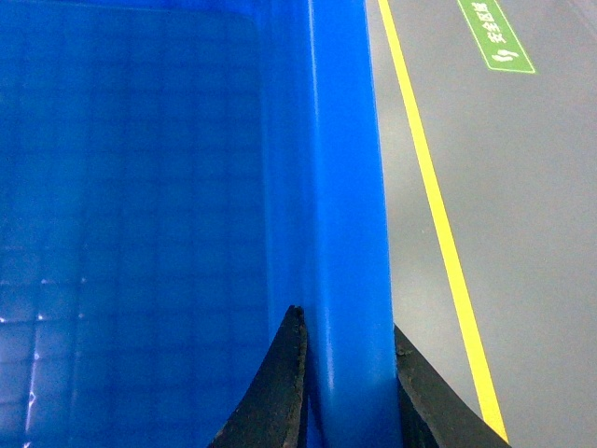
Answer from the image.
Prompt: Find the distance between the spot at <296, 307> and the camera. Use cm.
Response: ~9.2 cm.

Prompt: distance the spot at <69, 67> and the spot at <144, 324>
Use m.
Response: ~0.178 m.

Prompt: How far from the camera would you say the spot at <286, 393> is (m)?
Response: ~0.066 m.

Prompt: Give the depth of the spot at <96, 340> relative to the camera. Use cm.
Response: ~20.7 cm.

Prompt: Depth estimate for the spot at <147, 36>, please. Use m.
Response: ~0.261 m.

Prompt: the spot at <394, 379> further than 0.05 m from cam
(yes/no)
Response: Yes.

